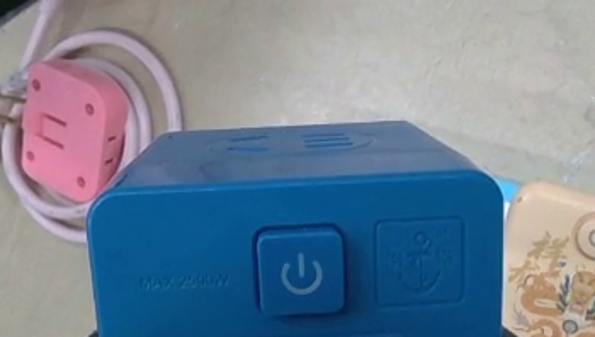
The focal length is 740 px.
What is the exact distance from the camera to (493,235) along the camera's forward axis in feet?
0.342

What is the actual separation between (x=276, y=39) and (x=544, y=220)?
0.587ft

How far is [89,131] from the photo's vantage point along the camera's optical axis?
36.7cm

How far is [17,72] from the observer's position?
0.415 metres

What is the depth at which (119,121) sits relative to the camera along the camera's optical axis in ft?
1.230

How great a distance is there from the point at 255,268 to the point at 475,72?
242 mm

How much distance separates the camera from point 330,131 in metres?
0.147

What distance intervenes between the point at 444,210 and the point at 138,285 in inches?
1.73

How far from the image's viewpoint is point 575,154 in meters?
0.306

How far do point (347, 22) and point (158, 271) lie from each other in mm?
261

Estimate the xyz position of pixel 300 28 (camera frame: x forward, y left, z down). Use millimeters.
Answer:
(356, -2, -67)

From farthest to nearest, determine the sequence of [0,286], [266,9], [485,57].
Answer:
[0,286]
[266,9]
[485,57]

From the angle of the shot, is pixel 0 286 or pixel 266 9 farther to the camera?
pixel 0 286

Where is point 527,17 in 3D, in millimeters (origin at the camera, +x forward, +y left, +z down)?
(315, -99, -64)

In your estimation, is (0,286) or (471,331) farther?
(0,286)

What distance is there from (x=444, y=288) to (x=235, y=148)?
0.047 metres

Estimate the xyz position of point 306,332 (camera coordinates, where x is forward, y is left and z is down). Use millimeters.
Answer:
(104, -1, 23)

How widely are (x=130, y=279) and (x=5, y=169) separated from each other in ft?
1.100

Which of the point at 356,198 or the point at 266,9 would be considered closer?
the point at 356,198

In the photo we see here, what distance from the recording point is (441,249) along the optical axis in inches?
4.09

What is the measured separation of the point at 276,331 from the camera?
0.341 ft

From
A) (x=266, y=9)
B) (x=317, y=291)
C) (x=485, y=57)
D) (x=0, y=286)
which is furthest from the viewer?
(x=0, y=286)

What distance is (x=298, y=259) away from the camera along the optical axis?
101 mm
